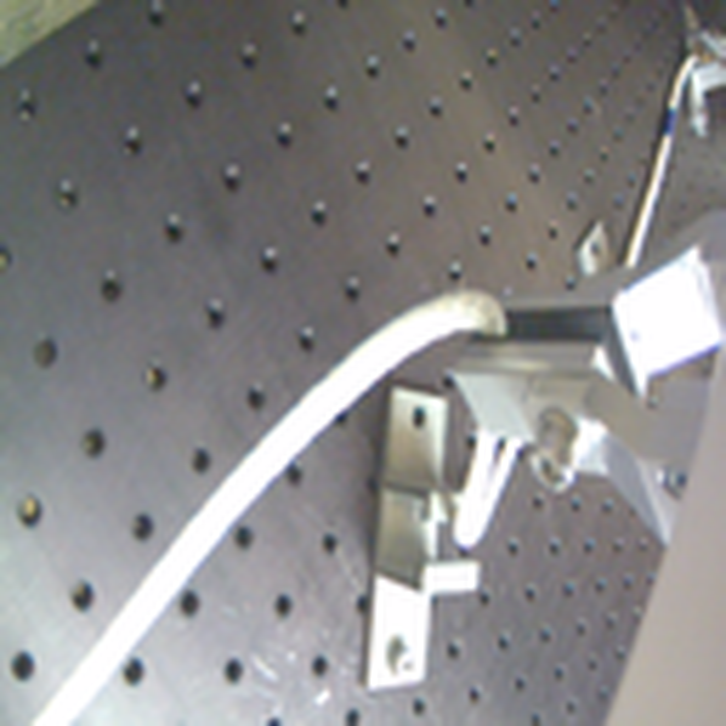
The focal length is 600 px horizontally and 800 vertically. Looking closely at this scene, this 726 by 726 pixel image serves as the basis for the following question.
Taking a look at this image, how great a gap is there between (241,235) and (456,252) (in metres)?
0.102

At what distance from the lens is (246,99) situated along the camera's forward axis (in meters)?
0.199

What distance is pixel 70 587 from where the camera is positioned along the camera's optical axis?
0.160 m

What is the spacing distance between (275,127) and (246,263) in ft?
0.128

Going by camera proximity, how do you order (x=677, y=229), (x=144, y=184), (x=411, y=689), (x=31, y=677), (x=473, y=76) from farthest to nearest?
(x=677, y=229)
(x=473, y=76)
(x=411, y=689)
(x=144, y=184)
(x=31, y=677)

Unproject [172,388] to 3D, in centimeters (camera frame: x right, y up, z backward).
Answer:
(-5.8, -0.5, -18.2)

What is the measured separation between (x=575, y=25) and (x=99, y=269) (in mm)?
296

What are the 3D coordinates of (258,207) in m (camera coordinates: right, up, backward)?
(-0.035, 0.041, -0.201)

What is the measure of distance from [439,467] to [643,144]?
10.11 inches

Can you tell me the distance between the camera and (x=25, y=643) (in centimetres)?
15.1

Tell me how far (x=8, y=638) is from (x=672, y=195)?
0.446 meters

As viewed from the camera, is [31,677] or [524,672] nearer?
[31,677]

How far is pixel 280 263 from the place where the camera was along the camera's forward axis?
20.6 centimetres

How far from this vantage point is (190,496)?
0.184 m

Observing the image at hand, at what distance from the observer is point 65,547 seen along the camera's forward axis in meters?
0.160

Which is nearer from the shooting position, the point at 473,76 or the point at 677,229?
the point at 473,76

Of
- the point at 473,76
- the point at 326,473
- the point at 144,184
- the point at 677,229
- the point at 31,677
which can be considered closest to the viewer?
the point at 31,677

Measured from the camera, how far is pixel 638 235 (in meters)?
0.359

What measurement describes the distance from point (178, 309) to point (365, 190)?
0.274 ft

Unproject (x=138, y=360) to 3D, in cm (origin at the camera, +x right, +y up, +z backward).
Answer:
(-6.7, 0.2, -17.6)

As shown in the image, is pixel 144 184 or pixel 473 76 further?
pixel 473 76

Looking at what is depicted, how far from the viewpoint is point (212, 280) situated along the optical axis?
0.626 ft

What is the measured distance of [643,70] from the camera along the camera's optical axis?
385 mm
